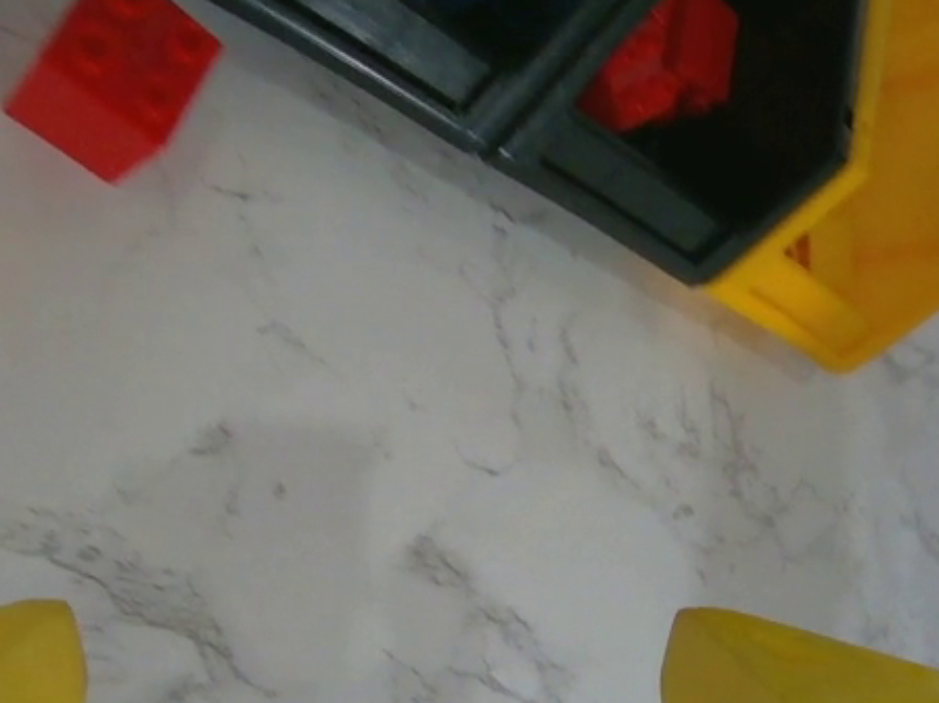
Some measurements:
Query: Does pointing the jaws straight at the red brick near (113, 65) require an upward or a downward shift in the gripper camera image?
Result: Up
Query: Does pointing the jaws straight at the containers near (325, 28) require an upward or a downward shift in the gripper camera image?
Result: Up
Query: left or right to line up w/ the red brick near (113, 65)?
Result: Left
Query: How far forward must the end effector still travel before its fingertips draw level with the containers near (325, 28)? Write numbers in words.
Result: One hundred sixty-seven millimetres
Query: Depth reading at the red brick near (113, 65)? Write numbers in words.
Result: One hundred seventy-five millimetres
Query: Please say if the containers near (325, 28) is on the left or right of the tool.
Result: Left
